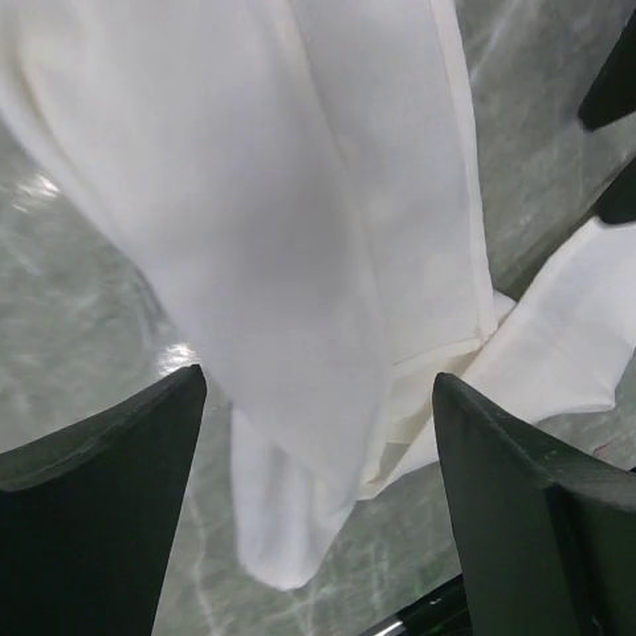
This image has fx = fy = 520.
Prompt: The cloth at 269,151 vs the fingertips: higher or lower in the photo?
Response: Higher

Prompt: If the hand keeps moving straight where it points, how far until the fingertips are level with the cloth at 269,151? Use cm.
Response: 13.1

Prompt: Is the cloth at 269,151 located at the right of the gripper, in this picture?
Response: Nope

